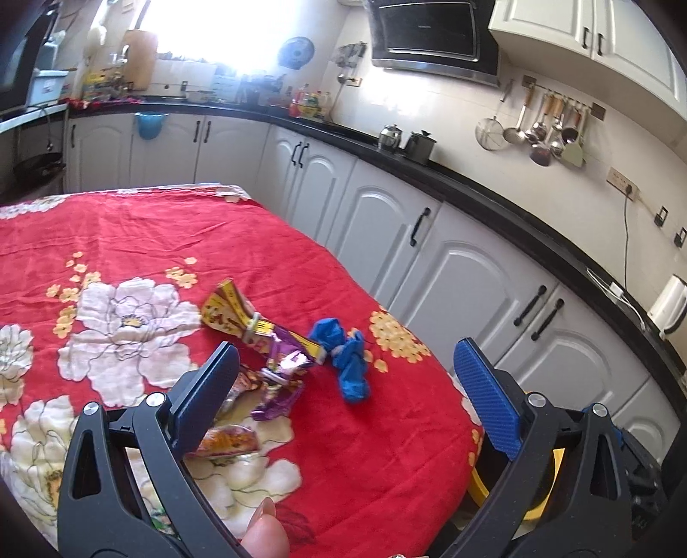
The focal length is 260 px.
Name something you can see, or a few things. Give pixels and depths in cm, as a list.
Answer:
- crumpled blue wrapper [346, 359]: 25.5 cm
- red flowered tablecloth [150, 241]: 31.8 cm

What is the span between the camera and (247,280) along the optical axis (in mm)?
330

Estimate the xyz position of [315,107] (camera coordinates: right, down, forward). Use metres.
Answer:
(-0.202, -1.222, 1.668)

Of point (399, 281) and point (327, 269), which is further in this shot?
point (399, 281)

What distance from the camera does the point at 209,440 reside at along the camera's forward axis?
0.144m

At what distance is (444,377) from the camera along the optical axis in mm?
295

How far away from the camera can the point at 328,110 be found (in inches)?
67.86

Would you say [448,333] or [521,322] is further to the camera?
[448,333]

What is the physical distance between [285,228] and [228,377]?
39.5cm

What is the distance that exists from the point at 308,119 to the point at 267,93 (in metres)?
0.750

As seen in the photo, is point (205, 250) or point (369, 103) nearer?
point (205, 250)

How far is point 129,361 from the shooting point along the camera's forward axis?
17.1cm

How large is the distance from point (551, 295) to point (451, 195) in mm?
377

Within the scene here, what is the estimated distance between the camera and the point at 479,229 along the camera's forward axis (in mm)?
626

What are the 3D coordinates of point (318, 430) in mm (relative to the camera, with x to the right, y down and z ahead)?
(-21, 137, 200)

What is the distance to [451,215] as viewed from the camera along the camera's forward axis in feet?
2.244

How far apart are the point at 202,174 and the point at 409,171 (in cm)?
120.8

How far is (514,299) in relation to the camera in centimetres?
57.0
